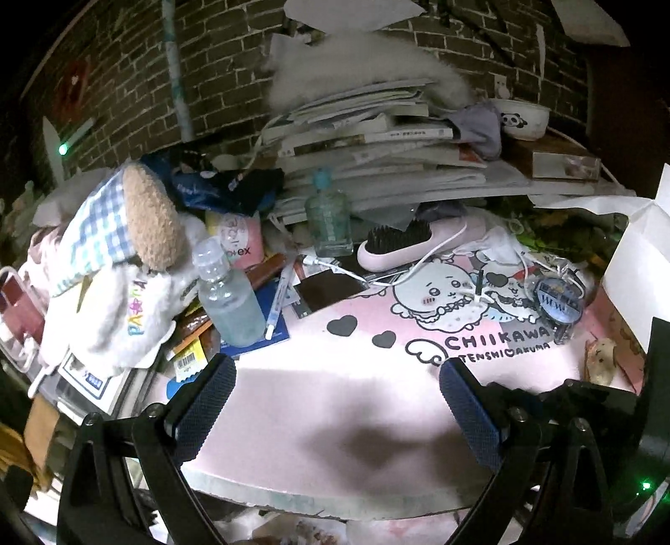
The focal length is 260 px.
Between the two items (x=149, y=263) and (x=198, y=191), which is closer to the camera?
(x=149, y=263)

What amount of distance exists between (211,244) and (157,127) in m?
0.690

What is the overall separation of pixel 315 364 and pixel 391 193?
0.214 meters

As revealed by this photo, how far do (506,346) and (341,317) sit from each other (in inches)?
6.43

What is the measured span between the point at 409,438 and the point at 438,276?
18.3 centimetres

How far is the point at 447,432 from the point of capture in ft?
0.504

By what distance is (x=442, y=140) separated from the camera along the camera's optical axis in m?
0.303

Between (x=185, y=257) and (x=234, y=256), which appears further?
(x=234, y=256)

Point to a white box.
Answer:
(641, 252)

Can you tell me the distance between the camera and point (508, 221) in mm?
326

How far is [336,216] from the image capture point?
0.967 feet

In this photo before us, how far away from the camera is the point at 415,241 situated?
0.281 meters

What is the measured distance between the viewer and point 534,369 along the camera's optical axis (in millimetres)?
172

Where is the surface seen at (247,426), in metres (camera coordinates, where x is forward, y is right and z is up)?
(0.175, -0.069, -0.112)

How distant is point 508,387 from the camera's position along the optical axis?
167 mm

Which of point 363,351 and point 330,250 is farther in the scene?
point 330,250

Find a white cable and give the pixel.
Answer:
(432, 249)

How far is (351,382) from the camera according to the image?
198 mm

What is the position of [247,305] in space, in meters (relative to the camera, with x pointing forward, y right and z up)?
(0.208, -0.073, -0.017)
